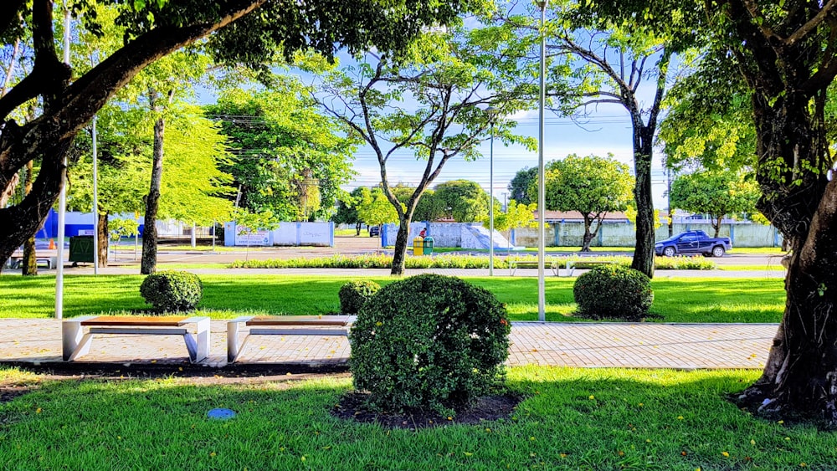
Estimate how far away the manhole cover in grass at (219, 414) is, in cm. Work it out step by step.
Edges: (207, 414), (236, 414)
Actual size ≈ 25.4 cm
Size in the image = 236 - 207 = 29 px
Focal length ≈ 480 px
Distance from the camera = focal length * actual size / size in the image = 480 * 25.4 / 29 = 420.4 cm
